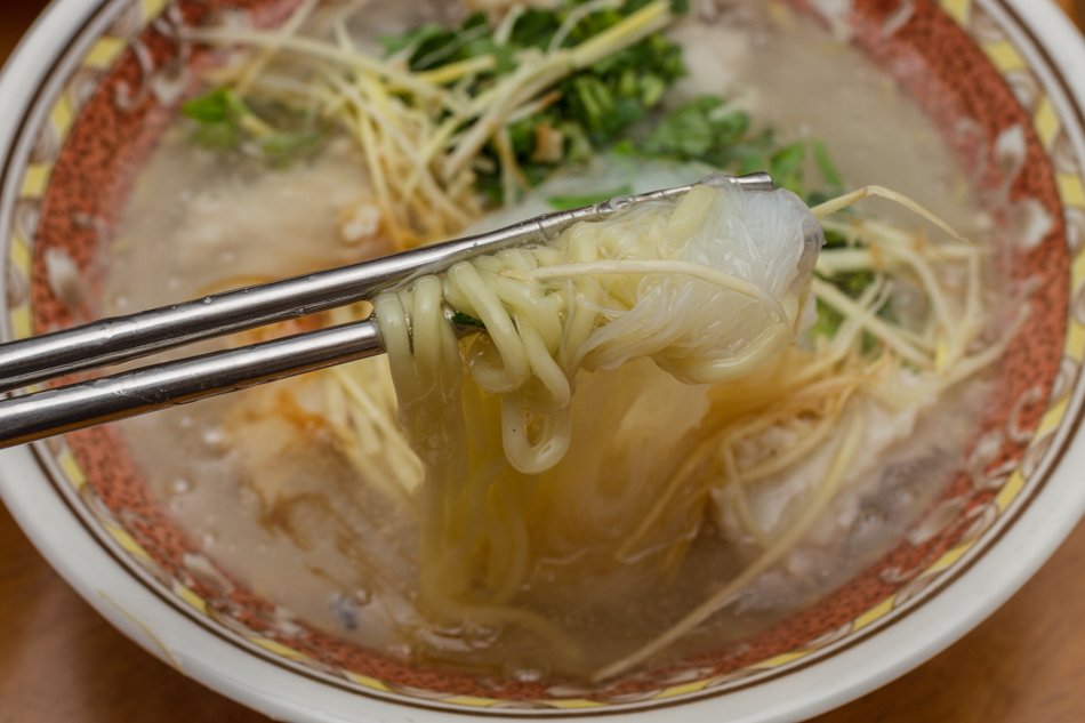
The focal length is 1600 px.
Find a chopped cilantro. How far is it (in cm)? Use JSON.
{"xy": [251, 127], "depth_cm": 32.5}
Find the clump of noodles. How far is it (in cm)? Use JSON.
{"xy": [531, 366], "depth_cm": 22.9}
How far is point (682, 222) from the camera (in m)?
0.233
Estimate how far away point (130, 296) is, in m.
0.305
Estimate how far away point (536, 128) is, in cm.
31.7
